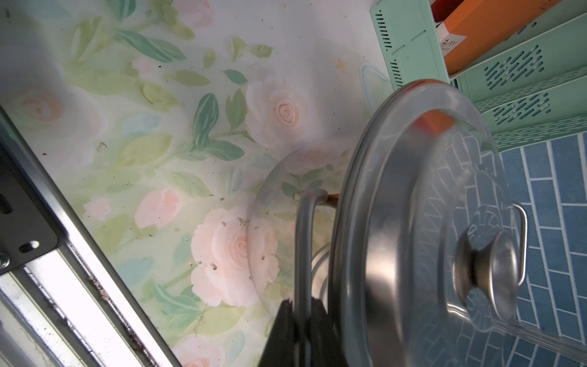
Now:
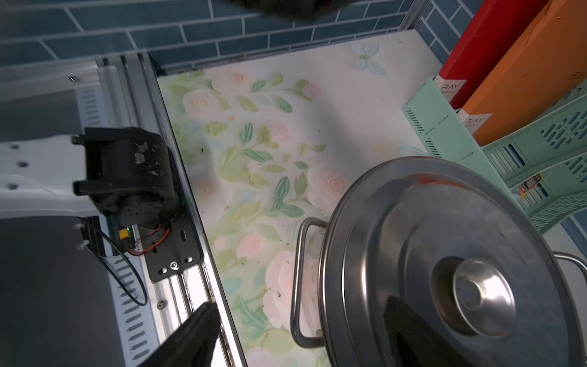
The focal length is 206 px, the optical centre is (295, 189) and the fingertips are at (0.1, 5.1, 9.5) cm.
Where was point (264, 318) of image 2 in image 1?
[195, 299]
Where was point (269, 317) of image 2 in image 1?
[202, 296]
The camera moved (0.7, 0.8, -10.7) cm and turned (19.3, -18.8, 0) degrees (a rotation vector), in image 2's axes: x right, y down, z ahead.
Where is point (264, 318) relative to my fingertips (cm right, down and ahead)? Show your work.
Match in image 1: (195, 299)
Lens distortion: small
Corrected for the turn = (195, 299) rotated by (-19.3, 18.8, 0) degrees = (254, 391)
Parallax in y = 391 - 318 = 73 px
Pixels from centre = 391 - 189 = 202 px
Depth = (focal length * move down - pixels from centre * move ahead) / parallax = (206 * 0.8 - 202 * (-10.7)) / 73 = (164.8 - (-2161.4)) / 73 = 2326.2 / 73 = 31.9 cm
Right of the camera: about -4.9 cm
Down from the camera: about 18.6 cm
From the fingertips = (right, down, depth) - fingertips = (-4.9, 18.6, 31.9) - (0.1, 5.1, 9.5) = (-5.0, 13.5, 22.4) cm
Is that point where the fingertips would close? no
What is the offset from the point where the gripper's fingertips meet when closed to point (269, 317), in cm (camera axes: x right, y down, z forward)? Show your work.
Match in image 1: (202, 296)
Lens distortion: small
Corrected for the turn = (202, 296) rotated by (-19.3, 18.8, 0) degrees = (262, 389)
Parallax in y = 389 - 317 = 72 px
Pixels from centre = 389 - 189 = 200 px
Depth = (focal length * move down - pixels from centre * move ahead) / parallax = (206 * 0.8 - 200 * (-10.7)) / 72 = (164.8 - (-2140)) / 72 = 2304.8 / 72 = 32.0 cm
Right of the camera: about -4.2 cm
Down from the camera: about 18.5 cm
From the fingertips = (right, down, depth) - fingertips = (-4.2, 18.5, 32.0) - (0.1, 5.1, 9.5) = (-4.3, 13.4, 22.5) cm
Is that point where the fingertips would close? no
